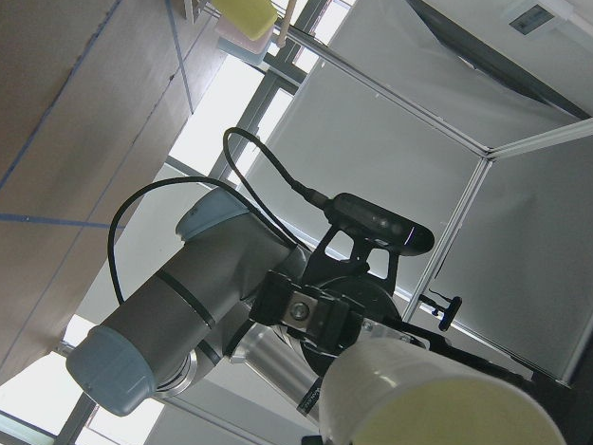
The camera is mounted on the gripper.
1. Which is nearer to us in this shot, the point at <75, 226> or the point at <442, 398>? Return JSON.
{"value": "point at <442, 398>"}
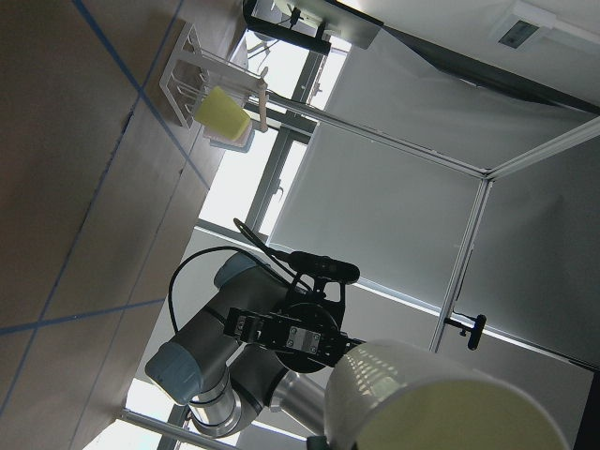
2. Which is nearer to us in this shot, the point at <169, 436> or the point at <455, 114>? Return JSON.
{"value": "point at <169, 436>"}
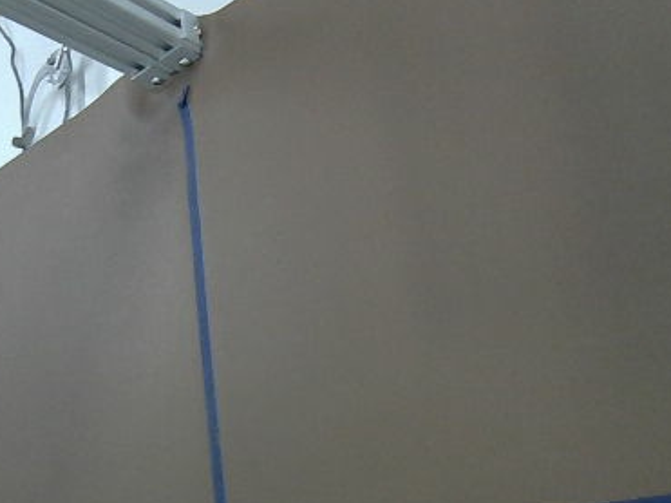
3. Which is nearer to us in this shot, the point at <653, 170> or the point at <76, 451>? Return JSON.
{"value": "point at <653, 170>"}
